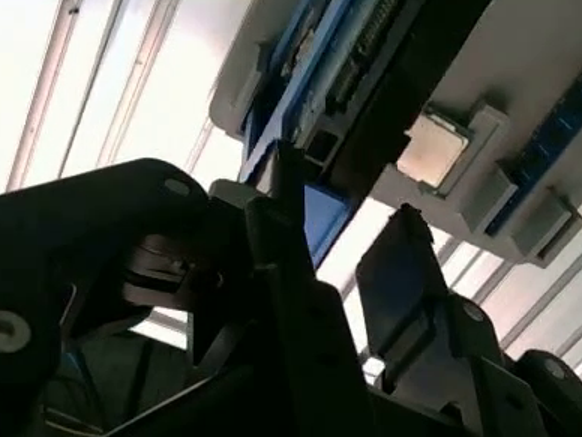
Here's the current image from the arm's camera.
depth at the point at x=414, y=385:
119 mm
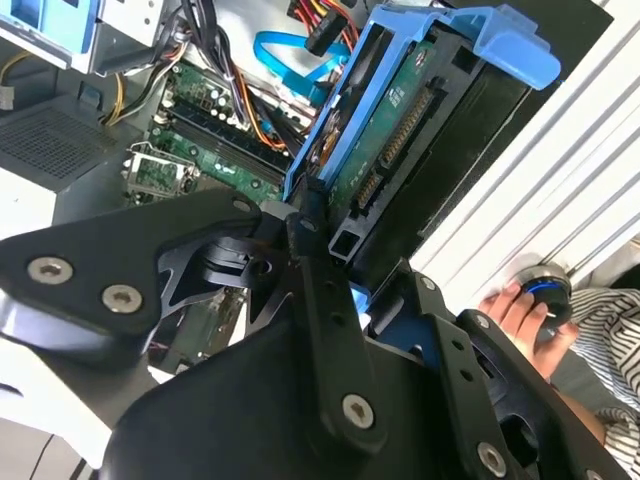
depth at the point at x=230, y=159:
422 mm
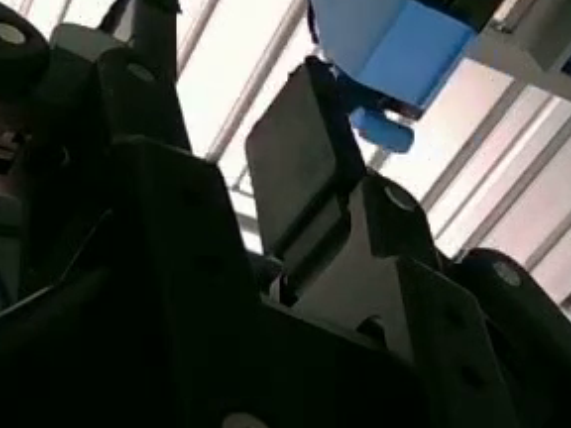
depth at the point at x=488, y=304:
127 mm
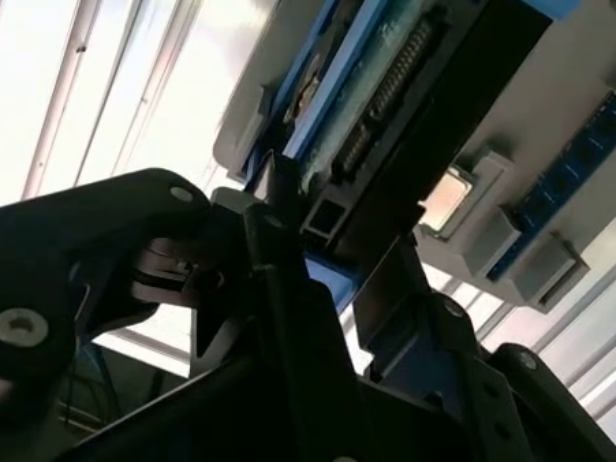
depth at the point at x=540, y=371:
119 mm
